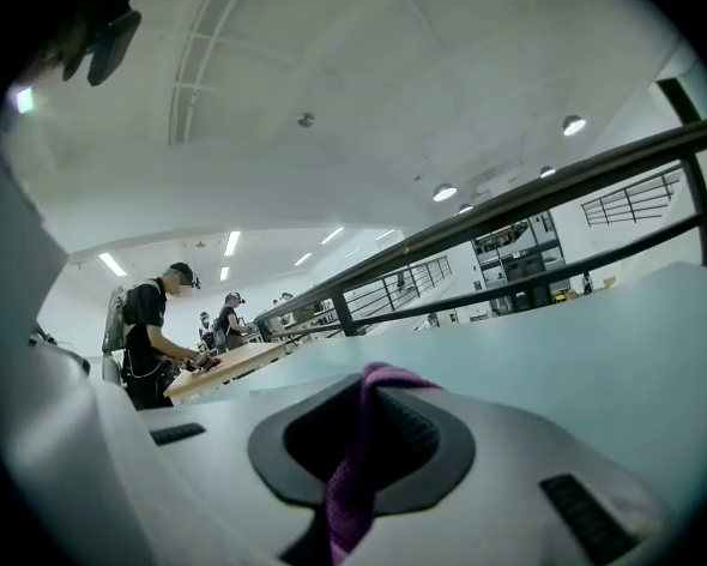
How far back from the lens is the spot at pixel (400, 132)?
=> I'd estimate 260.2 cm.
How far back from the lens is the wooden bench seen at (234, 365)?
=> I'd estimate 94.4 cm.
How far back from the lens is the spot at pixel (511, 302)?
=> I'd estimate 510.8 cm.
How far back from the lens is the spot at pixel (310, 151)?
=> I'd estimate 265.0 cm.
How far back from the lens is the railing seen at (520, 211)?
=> I'd estimate 31.4 cm.
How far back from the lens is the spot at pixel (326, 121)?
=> I'd estimate 219.5 cm.
